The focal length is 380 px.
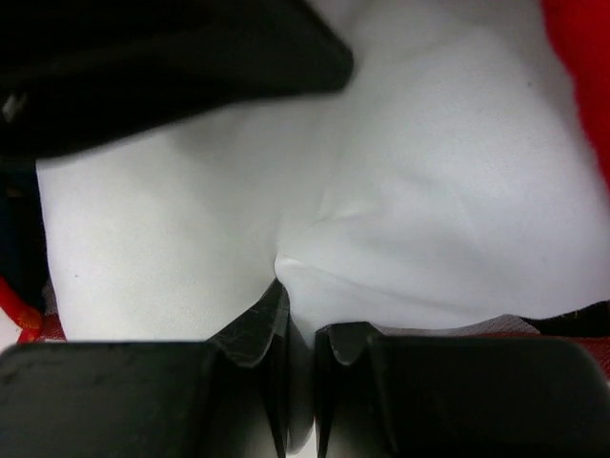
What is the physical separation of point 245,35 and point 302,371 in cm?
7.9

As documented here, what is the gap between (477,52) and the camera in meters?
0.103

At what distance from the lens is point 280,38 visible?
0.259ft

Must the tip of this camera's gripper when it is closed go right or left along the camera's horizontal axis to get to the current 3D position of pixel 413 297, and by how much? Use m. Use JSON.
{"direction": "right", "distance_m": 0.030}

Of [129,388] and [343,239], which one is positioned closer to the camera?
[129,388]

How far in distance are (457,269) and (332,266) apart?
0.034 m

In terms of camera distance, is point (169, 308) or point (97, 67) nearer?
point (97, 67)

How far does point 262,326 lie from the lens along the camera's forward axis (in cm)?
8.9

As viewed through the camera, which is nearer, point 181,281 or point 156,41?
point 156,41

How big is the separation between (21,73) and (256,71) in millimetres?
48

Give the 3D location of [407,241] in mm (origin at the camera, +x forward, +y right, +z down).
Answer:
(103, 29, 4)

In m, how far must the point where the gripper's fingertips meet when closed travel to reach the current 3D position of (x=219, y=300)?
0.035

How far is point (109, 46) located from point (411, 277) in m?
0.088

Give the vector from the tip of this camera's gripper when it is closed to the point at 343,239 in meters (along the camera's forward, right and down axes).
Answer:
(-0.040, 0.012, -0.017)

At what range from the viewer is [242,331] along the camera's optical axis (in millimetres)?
86

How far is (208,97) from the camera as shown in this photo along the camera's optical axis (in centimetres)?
8.8

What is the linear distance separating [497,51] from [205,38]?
78mm

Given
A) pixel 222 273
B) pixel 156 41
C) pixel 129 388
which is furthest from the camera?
pixel 222 273

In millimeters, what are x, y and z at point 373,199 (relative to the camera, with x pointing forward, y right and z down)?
(111, 21, -8)

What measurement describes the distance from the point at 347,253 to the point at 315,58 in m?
0.052

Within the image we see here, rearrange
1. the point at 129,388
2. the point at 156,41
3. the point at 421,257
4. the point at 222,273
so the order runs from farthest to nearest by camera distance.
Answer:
1. the point at 222,273
2. the point at 421,257
3. the point at 156,41
4. the point at 129,388

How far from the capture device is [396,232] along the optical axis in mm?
105

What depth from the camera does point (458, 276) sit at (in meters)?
0.100

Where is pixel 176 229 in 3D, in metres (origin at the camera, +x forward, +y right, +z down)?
(0.164, -0.054, 0.001)

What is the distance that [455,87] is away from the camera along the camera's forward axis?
104 mm

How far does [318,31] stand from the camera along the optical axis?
0.261 feet
